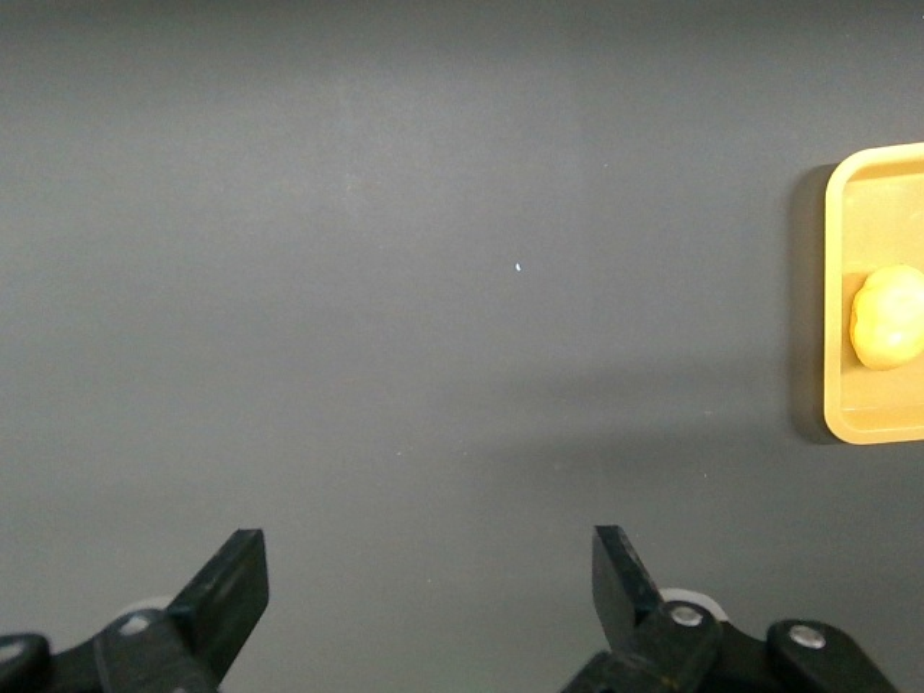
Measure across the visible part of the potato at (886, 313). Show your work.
Real span ≈ 9.0 cm
Edge pixels: (886, 266), (886, 368)
Span in pixels = 368 - 266 = 102 px
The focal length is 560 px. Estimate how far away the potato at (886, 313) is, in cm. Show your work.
Distance = focal length × real span / span in pixels = 560 × 9.0 / 102 = 49.4 cm
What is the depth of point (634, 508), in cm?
56.1
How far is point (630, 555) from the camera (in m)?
0.130
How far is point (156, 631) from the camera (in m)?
0.103
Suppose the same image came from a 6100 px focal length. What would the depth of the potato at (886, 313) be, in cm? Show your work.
Distance = focal length × real span / span in pixels = 6100 × 9.0 / 102 = 538.2 cm
